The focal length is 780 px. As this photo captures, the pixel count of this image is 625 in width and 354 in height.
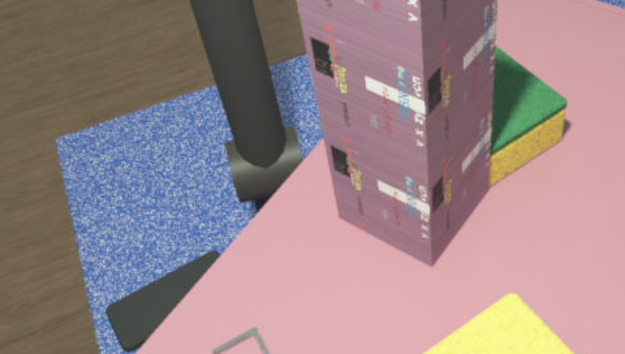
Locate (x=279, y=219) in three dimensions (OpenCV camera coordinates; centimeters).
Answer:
(-2.1, 2.7, 50.1)

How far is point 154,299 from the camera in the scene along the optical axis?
944mm

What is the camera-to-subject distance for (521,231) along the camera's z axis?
46.8 cm

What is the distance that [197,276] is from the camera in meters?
0.956

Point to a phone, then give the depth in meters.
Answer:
(155, 302), 0.942 meters

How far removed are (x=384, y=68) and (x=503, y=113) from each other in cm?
15.3

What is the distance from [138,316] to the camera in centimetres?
93.3

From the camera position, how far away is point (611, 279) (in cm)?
43.8

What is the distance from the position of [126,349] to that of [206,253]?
144 mm

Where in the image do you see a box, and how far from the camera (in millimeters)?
(401,44), 335 millimeters

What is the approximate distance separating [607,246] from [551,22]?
209 millimetres

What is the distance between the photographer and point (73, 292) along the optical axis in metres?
1.846

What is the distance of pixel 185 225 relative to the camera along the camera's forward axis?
3.342 ft

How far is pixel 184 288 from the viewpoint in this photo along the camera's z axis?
0.949 meters

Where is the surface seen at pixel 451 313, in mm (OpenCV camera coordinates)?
(79, 78, 440)
